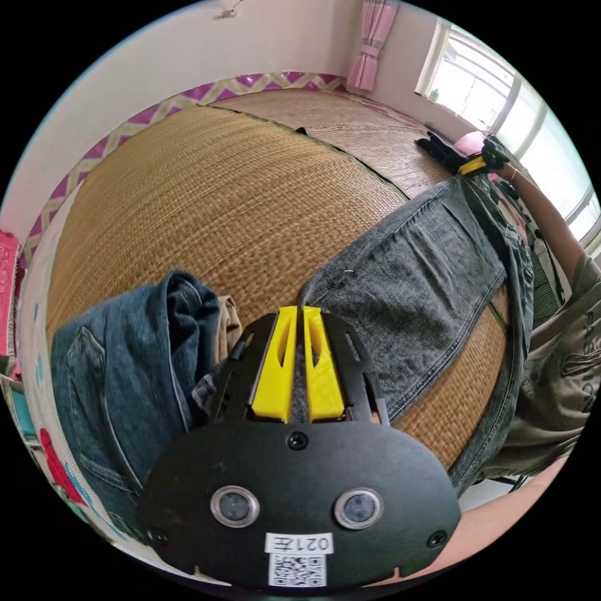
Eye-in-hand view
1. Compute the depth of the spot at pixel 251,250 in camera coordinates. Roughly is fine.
25 centimetres.
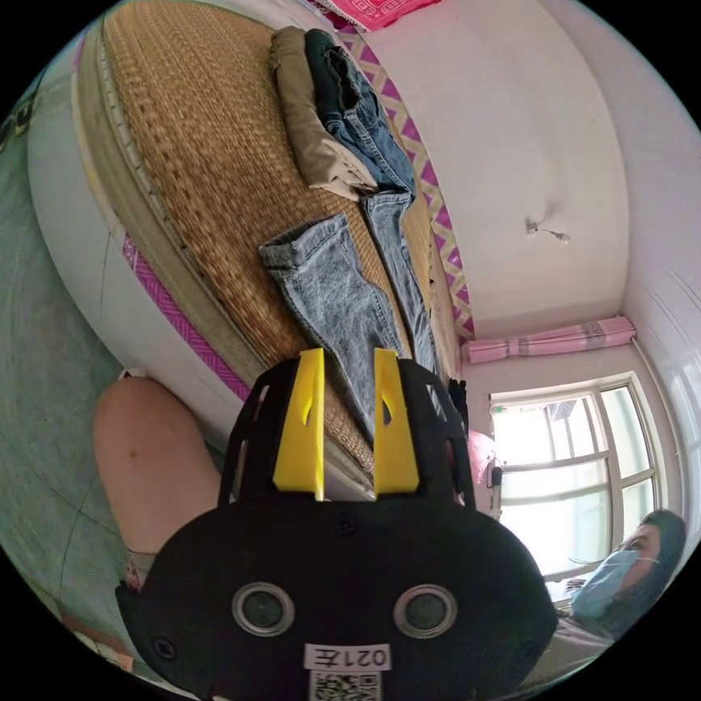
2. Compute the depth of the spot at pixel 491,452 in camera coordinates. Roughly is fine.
155 centimetres.
